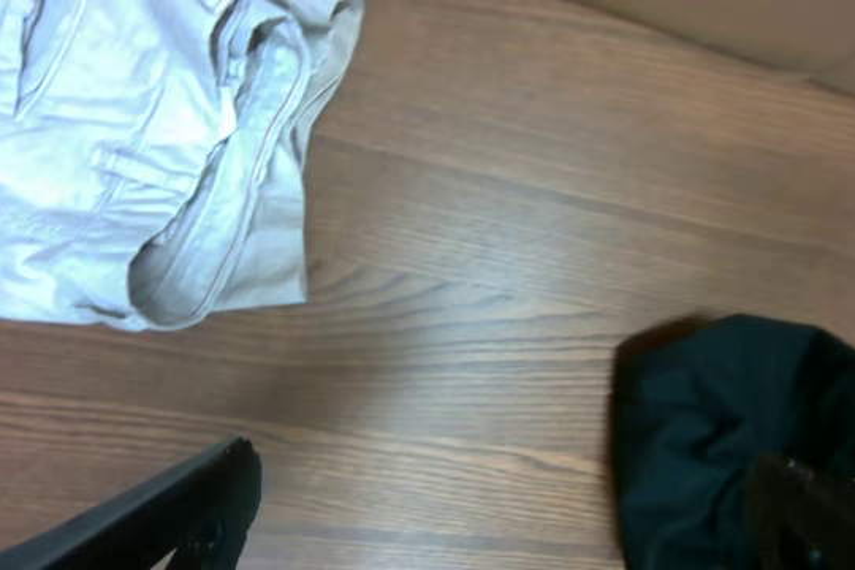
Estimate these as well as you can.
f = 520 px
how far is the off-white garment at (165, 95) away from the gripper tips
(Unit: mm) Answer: 354
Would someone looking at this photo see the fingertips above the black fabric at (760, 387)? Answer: no
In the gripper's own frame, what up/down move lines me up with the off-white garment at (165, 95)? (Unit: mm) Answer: up by 38
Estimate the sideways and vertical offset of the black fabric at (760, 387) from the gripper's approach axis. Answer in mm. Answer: right by 198, down by 175
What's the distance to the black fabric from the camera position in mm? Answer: 400
